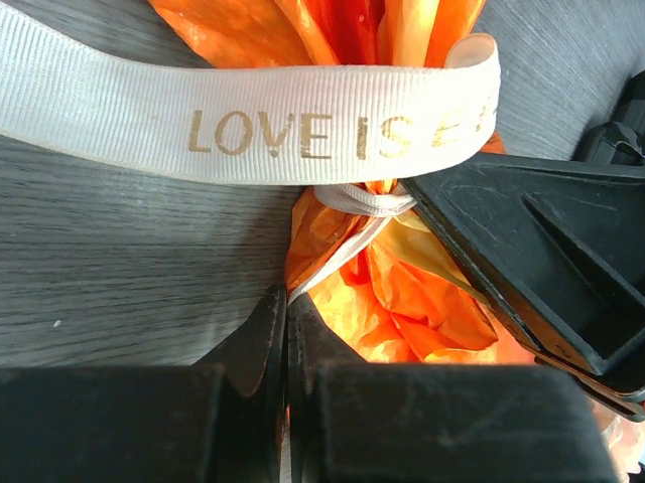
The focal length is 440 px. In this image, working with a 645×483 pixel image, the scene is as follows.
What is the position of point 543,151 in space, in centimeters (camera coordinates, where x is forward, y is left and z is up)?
(33.4, -16.4, 6.7)

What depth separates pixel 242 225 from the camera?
0.468 ft

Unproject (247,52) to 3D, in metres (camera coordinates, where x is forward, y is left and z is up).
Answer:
(0.113, 0.020, 0.050)

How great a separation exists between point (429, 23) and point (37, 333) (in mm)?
125

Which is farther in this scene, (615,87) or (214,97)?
(615,87)

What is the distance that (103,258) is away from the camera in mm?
111

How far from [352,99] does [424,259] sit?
0.075 m

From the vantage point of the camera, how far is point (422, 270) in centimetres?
15.5

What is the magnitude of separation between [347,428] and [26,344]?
0.105m

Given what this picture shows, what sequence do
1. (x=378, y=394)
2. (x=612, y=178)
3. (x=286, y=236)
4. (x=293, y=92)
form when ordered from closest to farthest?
(x=378, y=394), (x=293, y=92), (x=612, y=178), (x=286, y=236)

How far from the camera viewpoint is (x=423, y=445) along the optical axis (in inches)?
1.21

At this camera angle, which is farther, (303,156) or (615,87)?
(615,87)

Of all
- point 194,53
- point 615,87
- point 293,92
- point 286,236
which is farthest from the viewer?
point 615,87

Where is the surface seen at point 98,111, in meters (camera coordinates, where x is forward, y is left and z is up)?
(0.094, 0.051, 0.029)

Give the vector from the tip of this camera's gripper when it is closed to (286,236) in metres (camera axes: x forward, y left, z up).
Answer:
(0.011, 0.000, 0.020)

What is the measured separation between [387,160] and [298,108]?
0.88 inches

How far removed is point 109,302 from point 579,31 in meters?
0.354

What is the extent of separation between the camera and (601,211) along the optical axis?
136mm

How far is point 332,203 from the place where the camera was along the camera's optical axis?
0.135 metres

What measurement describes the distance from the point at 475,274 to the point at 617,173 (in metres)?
0.049

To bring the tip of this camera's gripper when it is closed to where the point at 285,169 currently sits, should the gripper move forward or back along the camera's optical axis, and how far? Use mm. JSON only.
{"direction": "back", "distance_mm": 53}

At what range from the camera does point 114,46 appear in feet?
0.324

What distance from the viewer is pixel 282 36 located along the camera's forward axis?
11.3 cm

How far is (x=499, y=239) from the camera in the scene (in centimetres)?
13.3

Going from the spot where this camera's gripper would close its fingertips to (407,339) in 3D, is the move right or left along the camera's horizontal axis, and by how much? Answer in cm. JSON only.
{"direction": "right", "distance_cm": 4.6}

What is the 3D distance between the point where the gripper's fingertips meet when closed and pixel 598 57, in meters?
0.359
